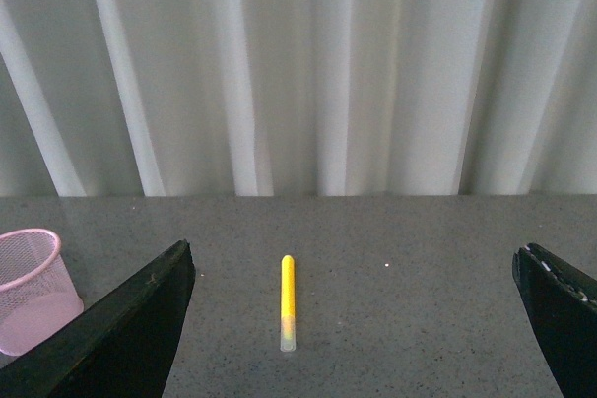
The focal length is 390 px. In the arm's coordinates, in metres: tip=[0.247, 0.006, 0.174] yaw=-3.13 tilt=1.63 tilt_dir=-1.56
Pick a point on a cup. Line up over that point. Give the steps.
Cup: at (30, 287)
Where the gripper would land: below the image
Gap right in the image ≈ -0.275 m
Gap up in the image ≈ 0.188 m
Image right, in the arm's axes = (cos(yaw), sin(yaw)) = (cos(-3.13), sin(-3.13)) = (-1.000, -0.012)
Image up, in the arm's axes = (-sin(yaw), cos(yaw)) = (0.012, -1.000)
Move = gap right × image right + gap up × image up = -0.275 × (-1.000, -0.012) + 0.188 × (0.012, -1.000) = (0.277, -0.185) m
Goal = tip + move = (0.247, 0.006) + (0.277, -0.185) = (0.524, -0.179) m
Distance to move = √(0.277² + (-0.185)²) = 0.333 m
Lined up before moving (within 0.02 m)? 0.333 ≥ 0.02, so no
